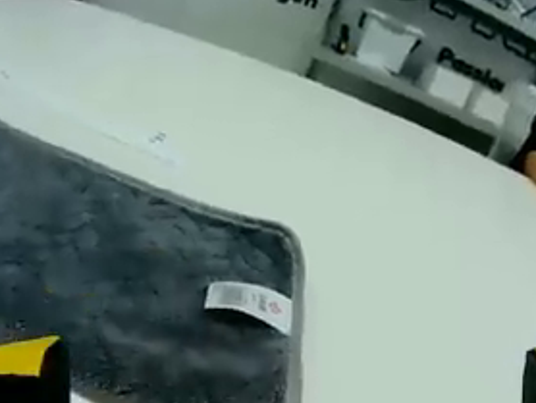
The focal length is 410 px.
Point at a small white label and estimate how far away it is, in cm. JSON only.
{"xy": [261, 301], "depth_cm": 22.1}
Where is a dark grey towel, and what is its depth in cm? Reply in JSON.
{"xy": [29, 241], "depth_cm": 20.3}
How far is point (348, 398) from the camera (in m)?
0.201
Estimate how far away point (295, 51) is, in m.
2.555
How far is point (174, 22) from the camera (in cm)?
252.4
